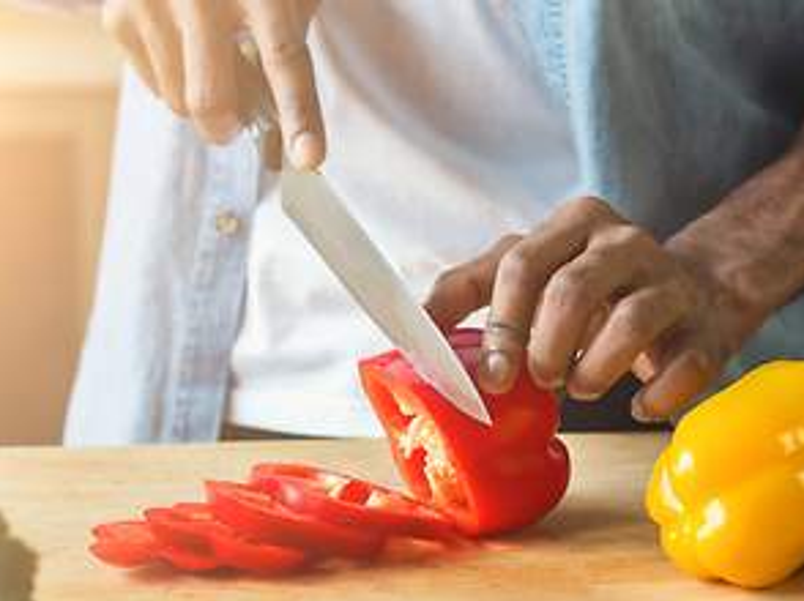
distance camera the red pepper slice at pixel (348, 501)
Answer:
135.9 cm
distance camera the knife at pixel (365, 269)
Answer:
133.9 cm
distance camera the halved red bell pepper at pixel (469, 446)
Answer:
136.4 cm
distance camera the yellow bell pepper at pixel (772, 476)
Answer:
131.5 cm
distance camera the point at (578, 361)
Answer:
140.0 cm
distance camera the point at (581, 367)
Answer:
138.7 cm
